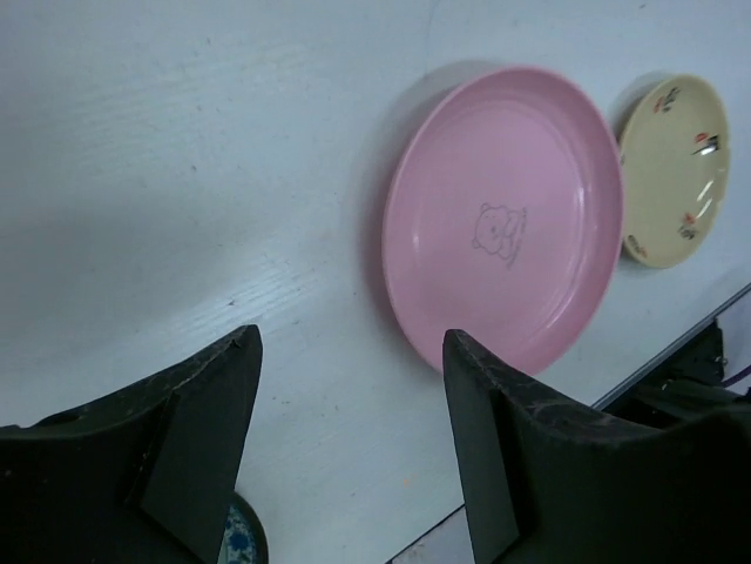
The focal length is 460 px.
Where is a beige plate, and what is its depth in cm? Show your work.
Location: (675, 170)
Edge pixels: (671, 77), (679, 262)
Size in the image = √((679 − 671)² + (262 − 77)²) = 185 px
True size ≈ 15.3 cm
Distance from the camera = focal length × true size ÷ size in the image = 460 × 15.3 ÷ 185 = 38.0 cm
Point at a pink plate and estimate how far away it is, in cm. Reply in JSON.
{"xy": [505, 217], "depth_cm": 31.6}
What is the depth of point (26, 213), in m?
0.19
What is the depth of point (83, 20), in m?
0.19
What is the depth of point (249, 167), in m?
0.23
